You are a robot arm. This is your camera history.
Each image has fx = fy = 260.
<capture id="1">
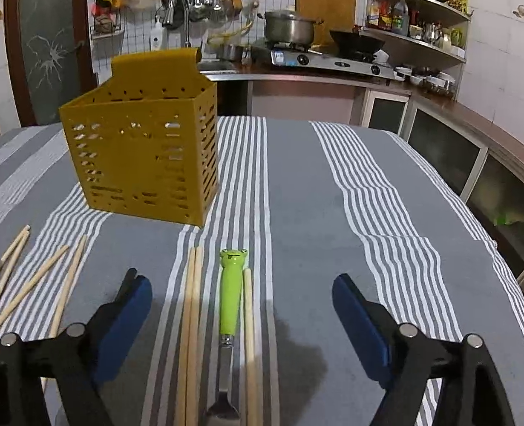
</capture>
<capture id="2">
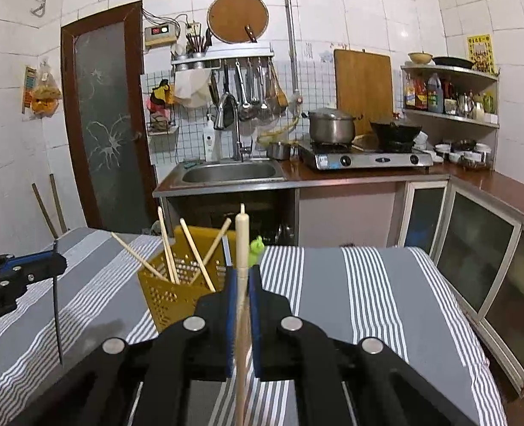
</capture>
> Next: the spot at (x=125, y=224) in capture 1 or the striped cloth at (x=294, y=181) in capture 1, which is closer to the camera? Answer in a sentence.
The spot at (x=125, y=224) in capture 1 is nearer the lens.
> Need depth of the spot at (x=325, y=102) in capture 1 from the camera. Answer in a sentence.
It's roughly 114.1 cm from the lens.
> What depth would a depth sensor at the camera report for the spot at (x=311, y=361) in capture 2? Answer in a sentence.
It's about 6.5 cm away.
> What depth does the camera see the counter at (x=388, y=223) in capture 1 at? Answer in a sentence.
The camera is 28.3 cm from the counter at (x=388, y=223) in capture 1.
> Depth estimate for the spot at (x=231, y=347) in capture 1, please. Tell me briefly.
16.9 cm.
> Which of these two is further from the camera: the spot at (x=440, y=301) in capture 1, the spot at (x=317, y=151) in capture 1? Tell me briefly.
the spot at (x=317, y=151) in capture 1
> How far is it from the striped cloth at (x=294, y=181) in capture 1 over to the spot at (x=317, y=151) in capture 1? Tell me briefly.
About 9.9 cm.
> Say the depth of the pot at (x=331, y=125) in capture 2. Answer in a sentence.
It's roughly 120.9 cm from the lens.
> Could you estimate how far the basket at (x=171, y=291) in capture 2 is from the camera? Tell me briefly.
Approximately 31.9 cm.
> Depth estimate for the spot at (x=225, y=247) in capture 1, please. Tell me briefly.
Somewhere near 24.4 cm.
